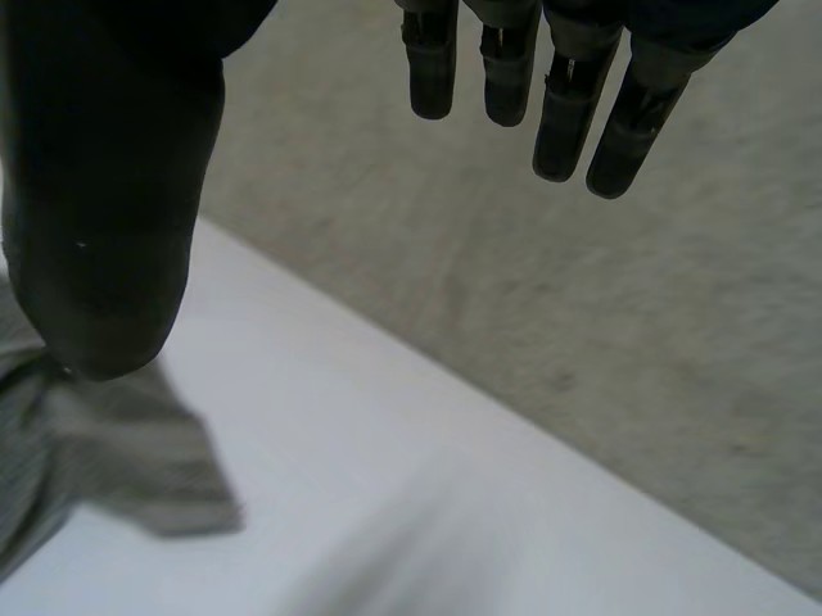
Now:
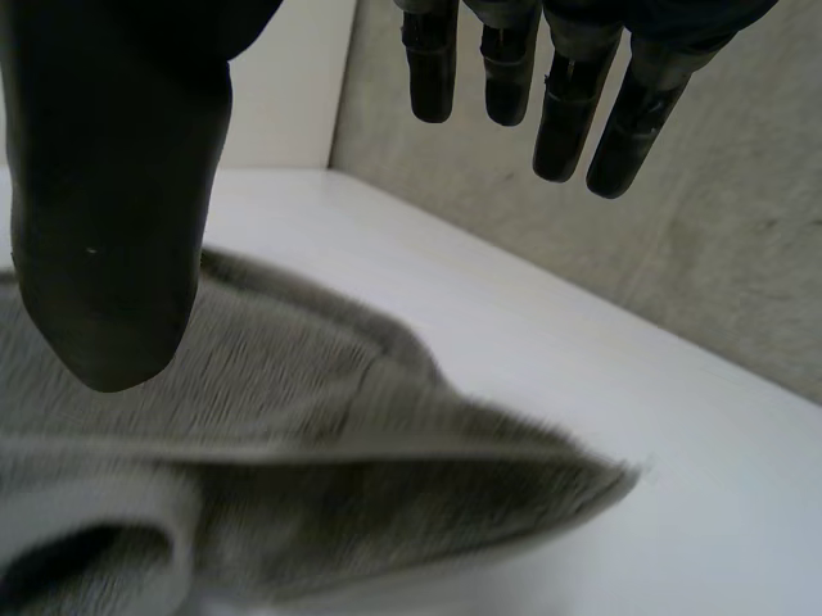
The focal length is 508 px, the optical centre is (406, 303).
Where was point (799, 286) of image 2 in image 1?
[531, 336]
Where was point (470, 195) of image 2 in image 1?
[290, 237]
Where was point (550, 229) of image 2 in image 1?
[355, 273]
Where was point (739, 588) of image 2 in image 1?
[420, 573]
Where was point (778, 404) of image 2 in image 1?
[511, 429]
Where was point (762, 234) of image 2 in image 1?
[507, 292]
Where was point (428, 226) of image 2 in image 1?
[249, 262]
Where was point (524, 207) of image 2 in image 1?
[335, 252]
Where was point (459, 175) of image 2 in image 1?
[281, 217]
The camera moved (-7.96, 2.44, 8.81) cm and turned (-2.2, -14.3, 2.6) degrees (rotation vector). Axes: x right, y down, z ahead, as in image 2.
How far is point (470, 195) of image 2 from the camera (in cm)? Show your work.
Same point in image 1: (290, 237)
Lens distortion: small
Corrected for the turn = (290, 237) rotated by (2.2, 14.3, -2.6) degrees = (415, 221)
Parallax in x = 415 - 470 = -55 px
Pixels from centre = 415 - 406 = 9 px
Depth = (focal length * move right - pixels from centre * move ahead) / parallax = (508 * (-7.96) - 9 * 8.81) / (-55) = (-4043.68 - 79.29) / (-55) = -4122.97 / (-55) = 75.0 cm
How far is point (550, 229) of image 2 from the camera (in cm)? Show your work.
Same point in image 1: (355, 273)
Lens distortion: small
Corrected for the turn = (355, 273) rotated by (2.2, 14.3, -2.6) degrees = (481, 253)
Parallax in x = 481 - 550 = -69 px
Pixels from centre = 481 - 406 = 75 px
Depth = (focal length * move right - pixels from centre * move ahead) / parallax = (508 * (-7.96) - 75 * 8.81) / (-69) = (-4043.68 - 660.75) / (-69) = -4704.43 / (-69) = 68.2 cm
